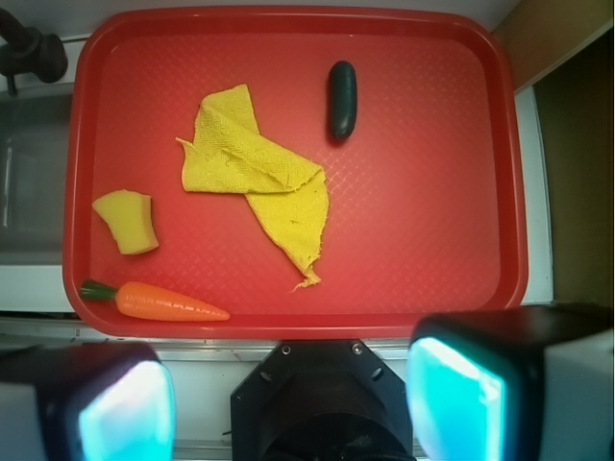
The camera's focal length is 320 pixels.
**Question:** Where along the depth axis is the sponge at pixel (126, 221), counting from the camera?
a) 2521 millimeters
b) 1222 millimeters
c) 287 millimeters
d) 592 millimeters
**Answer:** c

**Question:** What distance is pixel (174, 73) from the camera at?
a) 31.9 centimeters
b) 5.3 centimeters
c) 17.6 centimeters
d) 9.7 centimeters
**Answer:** a

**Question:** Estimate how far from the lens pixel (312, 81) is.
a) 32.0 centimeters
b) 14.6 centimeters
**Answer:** a

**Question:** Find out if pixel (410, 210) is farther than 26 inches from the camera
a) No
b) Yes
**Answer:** a

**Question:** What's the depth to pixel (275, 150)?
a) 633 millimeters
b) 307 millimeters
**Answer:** b

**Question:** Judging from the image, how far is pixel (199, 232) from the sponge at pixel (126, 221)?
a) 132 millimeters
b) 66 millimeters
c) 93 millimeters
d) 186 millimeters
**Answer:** b

